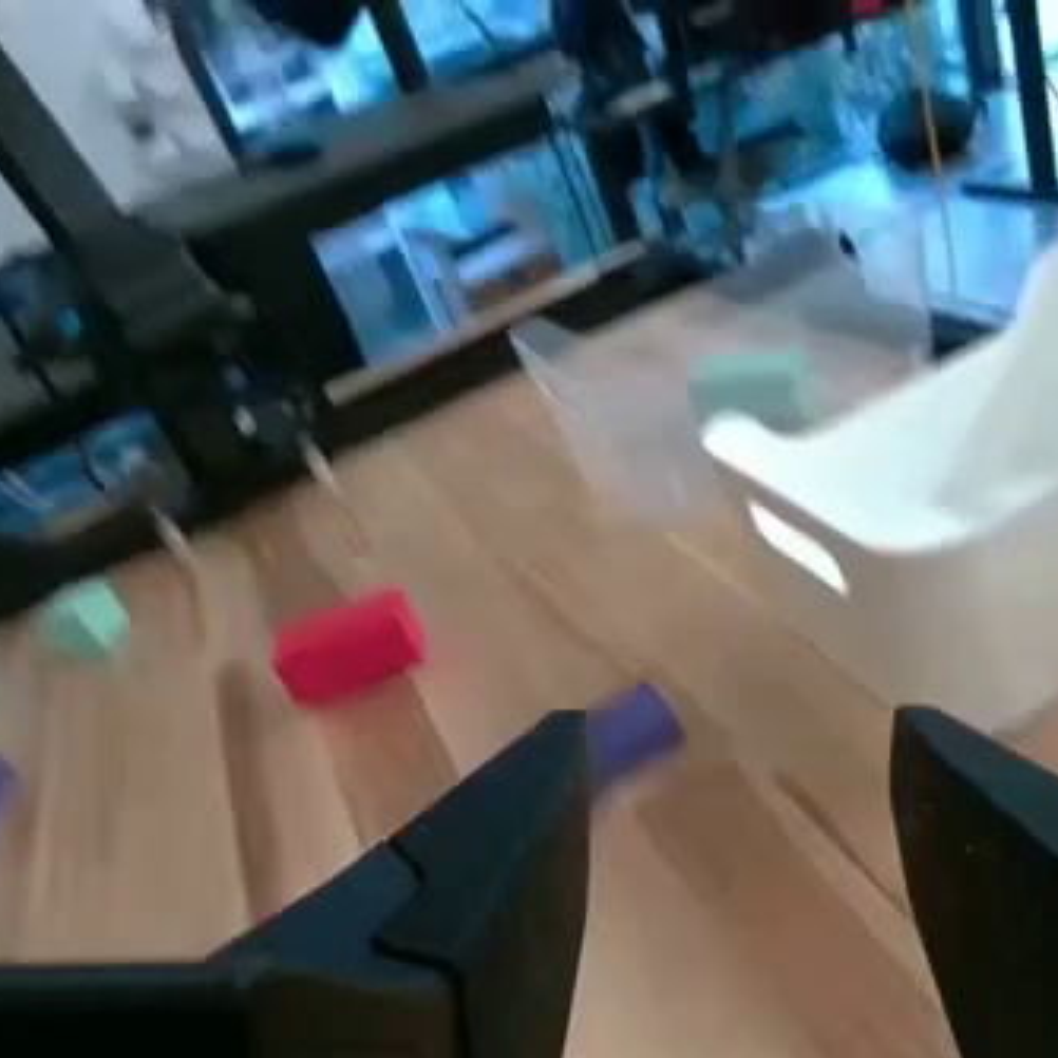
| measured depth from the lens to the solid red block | 45.4 centimeters |
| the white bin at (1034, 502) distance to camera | 27.7 centimeters |
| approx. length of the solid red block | 6.5 centimeters |
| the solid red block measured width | 3.7 centimeters |
